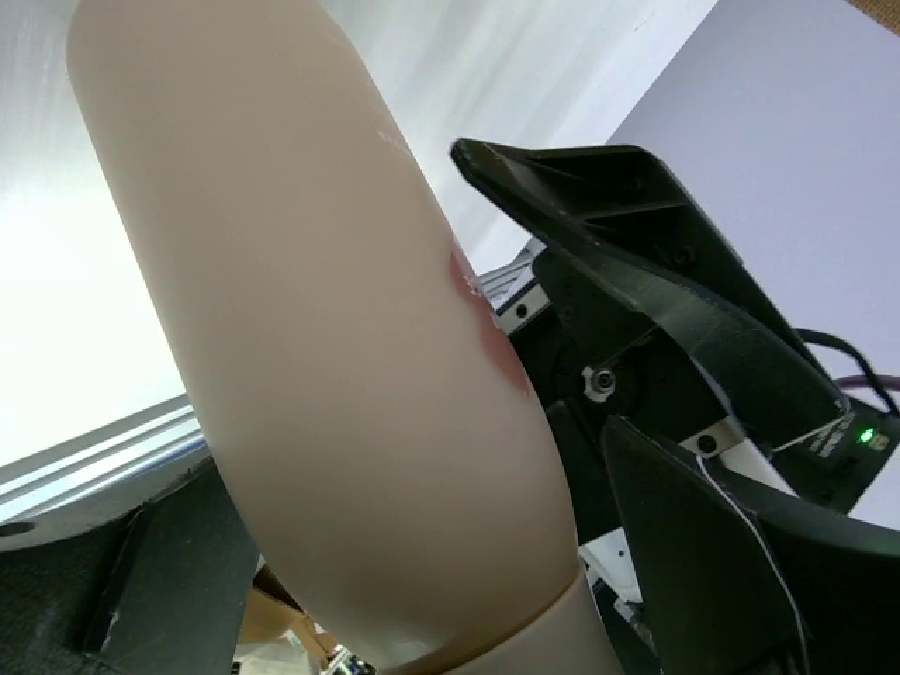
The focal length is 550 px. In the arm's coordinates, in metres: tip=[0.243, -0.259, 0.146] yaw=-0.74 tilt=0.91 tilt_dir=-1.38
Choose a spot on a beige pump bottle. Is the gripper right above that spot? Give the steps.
Beige pump bottle: at (370, 414)
Where the gripper would land: (143, 113)
Offset right in the image: about -0.012 m, ignoring height (the point only appears right of the landing spot because of the viewpoint)
Offset up in the image: about 0.062 m, ignoring height (the point only appears below the landing spot because of the viewpoint)
Image right, in the arm's axes = (cos(yaw), sin(yaw)) = (cos(-0.74), sin(-0.74)) = (0.738, -0.674)
Image up, in the arm's axes = (-sin(yaw), cos(yaw)) = (0.674, 0.738)
Move = offset right * image right + offset up * image up = -0.012 * (0.738, -0.674) + 0.062 * (0.674, 0.738) = (0.033, 0.054) m
New position = tip + move = (0.243, -0.259) + (0.033, 0.054) = (0.276, -0.205) m
Length of the move = sqrt(0.033^2 + 0.054^2) = 0.063 m
Lined up (within 0.02 m)? 0.063 >= 0.02, so no
